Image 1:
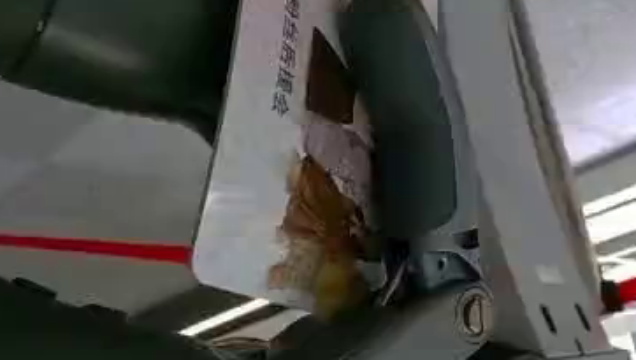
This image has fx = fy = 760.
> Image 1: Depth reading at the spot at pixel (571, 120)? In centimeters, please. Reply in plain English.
The camera is 297 cm from the spot at pixel (571, 120).
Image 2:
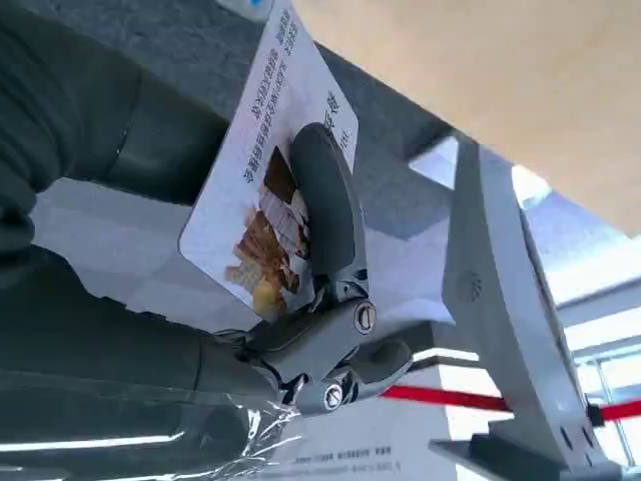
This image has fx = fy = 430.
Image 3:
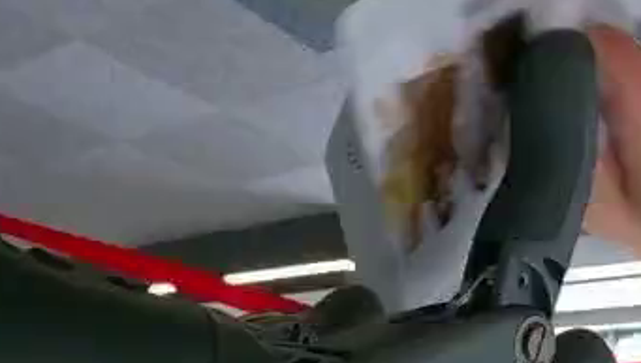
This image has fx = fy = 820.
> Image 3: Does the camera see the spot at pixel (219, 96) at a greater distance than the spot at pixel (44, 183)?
No
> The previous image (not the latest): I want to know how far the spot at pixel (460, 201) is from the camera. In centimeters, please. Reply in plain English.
Maybe 135 cm.
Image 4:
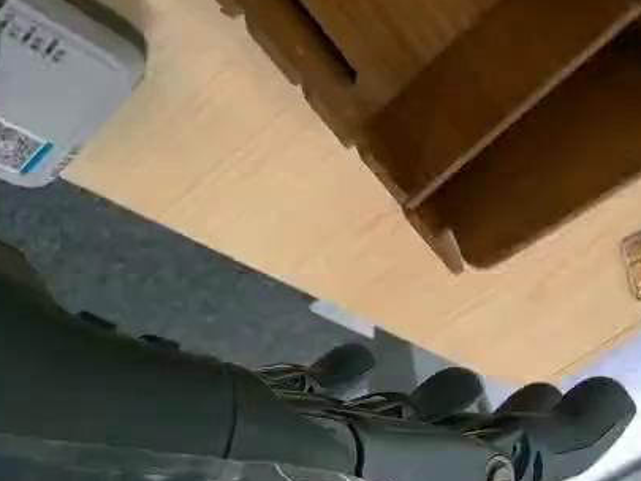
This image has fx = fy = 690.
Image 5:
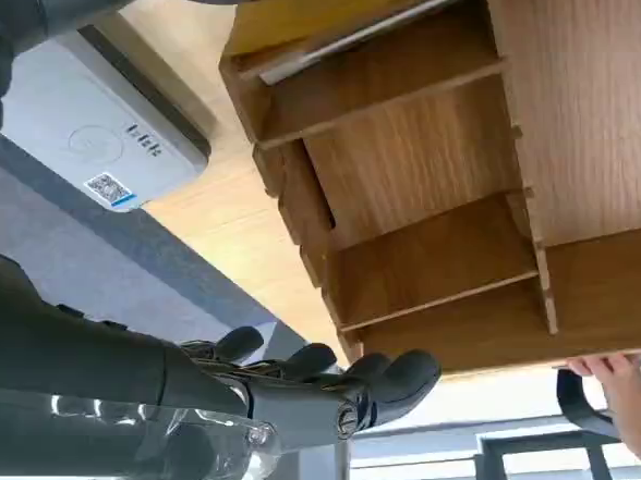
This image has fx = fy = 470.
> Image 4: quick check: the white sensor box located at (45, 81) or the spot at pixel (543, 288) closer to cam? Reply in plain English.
The nearer one is the white sensor box located at (45, 81).
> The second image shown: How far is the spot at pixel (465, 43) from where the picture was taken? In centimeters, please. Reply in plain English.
About 24 cm.
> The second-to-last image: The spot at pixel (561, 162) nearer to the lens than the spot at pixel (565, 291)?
Yes
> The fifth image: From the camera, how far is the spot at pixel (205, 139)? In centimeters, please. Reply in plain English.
29 cm, roughly.
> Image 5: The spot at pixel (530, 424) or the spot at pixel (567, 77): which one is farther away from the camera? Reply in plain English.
Farther: the spot at pixel (530, 424)
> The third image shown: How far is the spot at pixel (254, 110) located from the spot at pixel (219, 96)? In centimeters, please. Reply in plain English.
Estimated: 13 cm.
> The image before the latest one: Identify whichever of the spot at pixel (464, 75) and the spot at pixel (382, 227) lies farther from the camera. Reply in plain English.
The spot at pixel (382, 227) is farther.
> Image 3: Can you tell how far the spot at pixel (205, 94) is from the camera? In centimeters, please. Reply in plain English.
About 247 cm.
